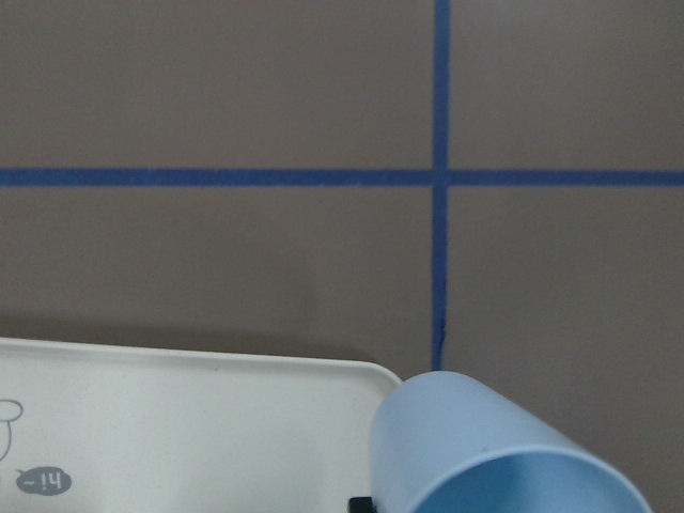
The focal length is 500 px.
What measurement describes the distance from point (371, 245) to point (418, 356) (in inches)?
2.94

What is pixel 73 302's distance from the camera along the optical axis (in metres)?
0.274

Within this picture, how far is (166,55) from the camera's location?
27.7 cm

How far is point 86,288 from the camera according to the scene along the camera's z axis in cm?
27.5

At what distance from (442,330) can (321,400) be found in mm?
86

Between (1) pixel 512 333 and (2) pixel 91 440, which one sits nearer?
(2) pixel 91 440

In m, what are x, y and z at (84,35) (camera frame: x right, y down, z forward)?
(-0.140, -0.122, 0.270)

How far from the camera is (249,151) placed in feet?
0.938

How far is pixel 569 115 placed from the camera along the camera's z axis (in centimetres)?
31.5

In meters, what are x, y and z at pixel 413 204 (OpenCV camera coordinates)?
(0.043, -0.033, 0.302)

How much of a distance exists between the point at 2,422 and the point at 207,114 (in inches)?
7.98

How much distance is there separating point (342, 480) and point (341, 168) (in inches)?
7.32

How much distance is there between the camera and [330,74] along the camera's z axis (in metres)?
0.291

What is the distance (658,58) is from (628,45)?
0.076 feet

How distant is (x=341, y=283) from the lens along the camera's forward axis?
29.7cm

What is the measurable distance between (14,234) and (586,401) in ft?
1.176

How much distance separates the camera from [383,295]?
301 mm

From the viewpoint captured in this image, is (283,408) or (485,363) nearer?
(283,408)

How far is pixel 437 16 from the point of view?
0.299 meters

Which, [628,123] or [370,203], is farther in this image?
[628,123]

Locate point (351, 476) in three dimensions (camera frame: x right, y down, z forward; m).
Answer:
(0.005, 0.130, 0.298)
